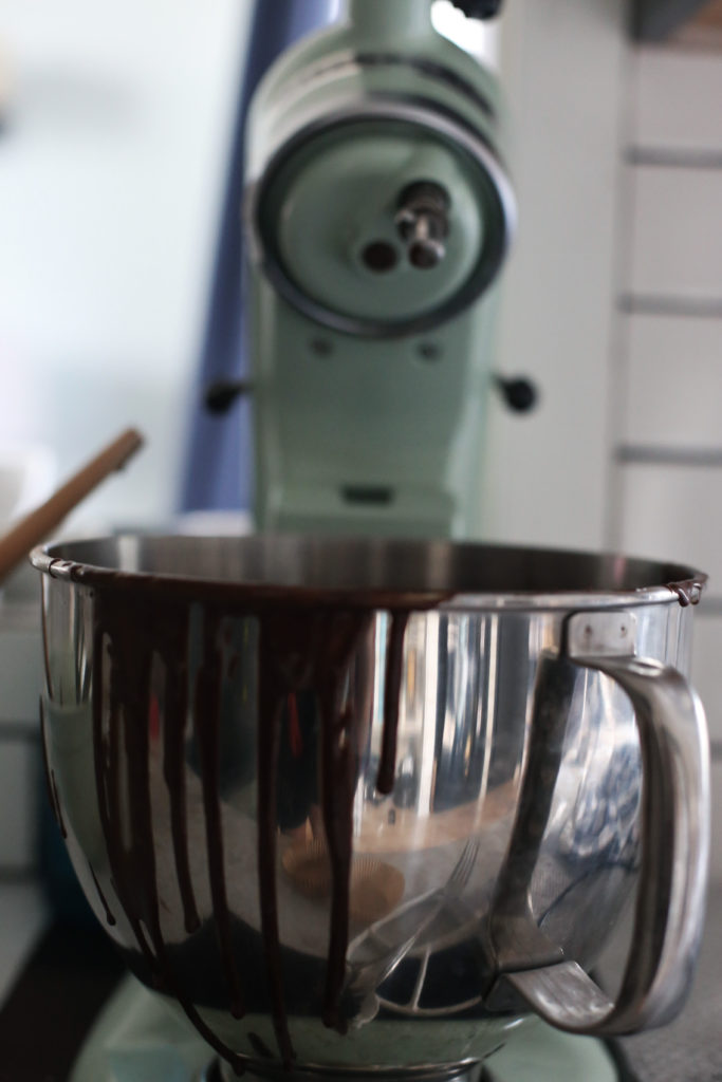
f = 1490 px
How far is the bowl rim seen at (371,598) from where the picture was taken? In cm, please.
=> The depth is 45 cm.
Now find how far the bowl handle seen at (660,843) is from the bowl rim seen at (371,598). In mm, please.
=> About 115 mm apart.
